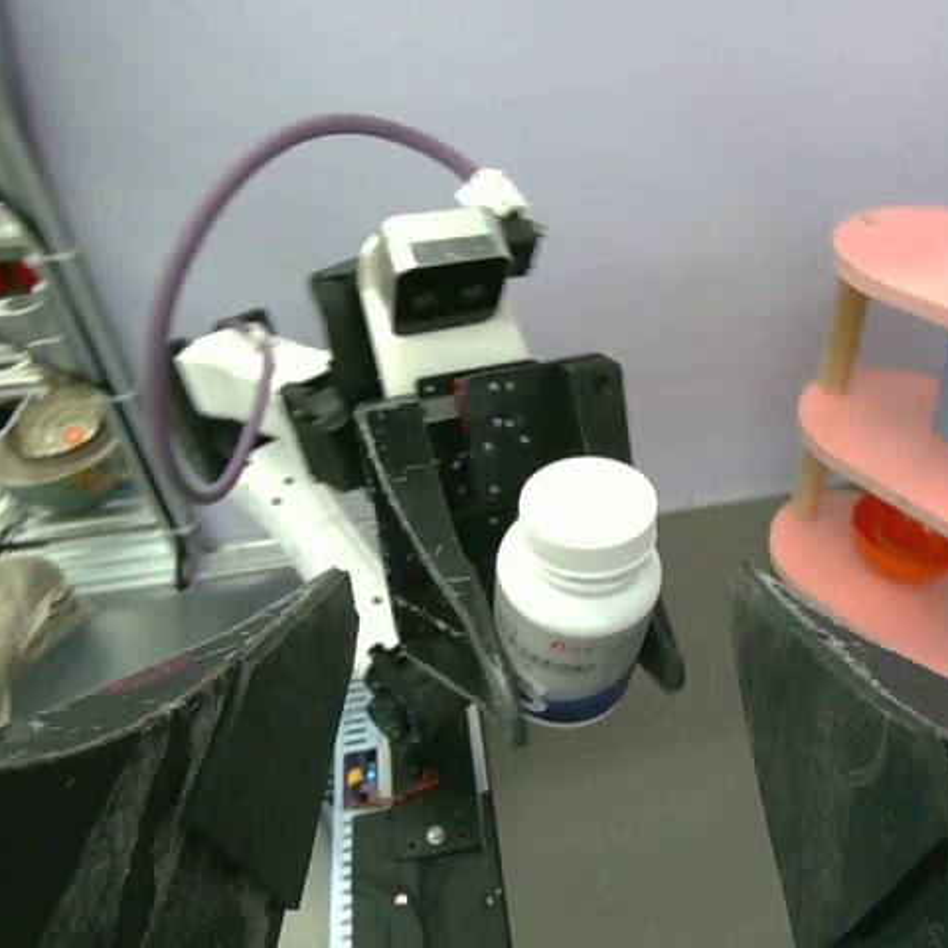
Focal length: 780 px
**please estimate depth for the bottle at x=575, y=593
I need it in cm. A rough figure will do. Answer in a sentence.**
From where the picture was taken, the bottle at x=575, y=593 is about 22 centimeters away.

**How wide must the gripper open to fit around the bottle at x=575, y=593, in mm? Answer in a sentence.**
The breadth of the bottle at x=575, y=593 is about 49 millimeters.

